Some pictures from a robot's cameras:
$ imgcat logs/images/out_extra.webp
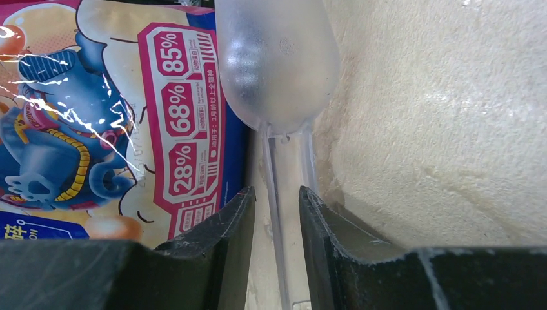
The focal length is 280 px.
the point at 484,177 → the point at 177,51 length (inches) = 8.1
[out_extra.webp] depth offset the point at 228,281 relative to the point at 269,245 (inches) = -5.8
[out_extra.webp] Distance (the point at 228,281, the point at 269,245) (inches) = 5.9
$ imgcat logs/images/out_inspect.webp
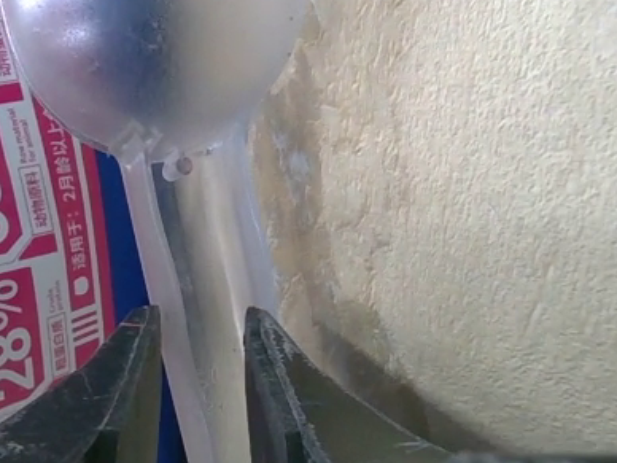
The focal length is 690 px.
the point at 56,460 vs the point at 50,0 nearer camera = point at 56,460
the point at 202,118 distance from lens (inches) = 5.1
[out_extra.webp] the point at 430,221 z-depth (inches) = 3.8
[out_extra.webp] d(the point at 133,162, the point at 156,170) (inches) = 0.6
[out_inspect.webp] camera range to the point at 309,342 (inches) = 6.4
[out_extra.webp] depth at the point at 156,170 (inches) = 7.6
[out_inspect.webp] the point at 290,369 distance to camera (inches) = 4.1
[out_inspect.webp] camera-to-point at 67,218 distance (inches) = 7.8
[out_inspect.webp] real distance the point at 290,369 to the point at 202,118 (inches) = 2.0
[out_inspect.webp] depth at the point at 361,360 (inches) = 5.5
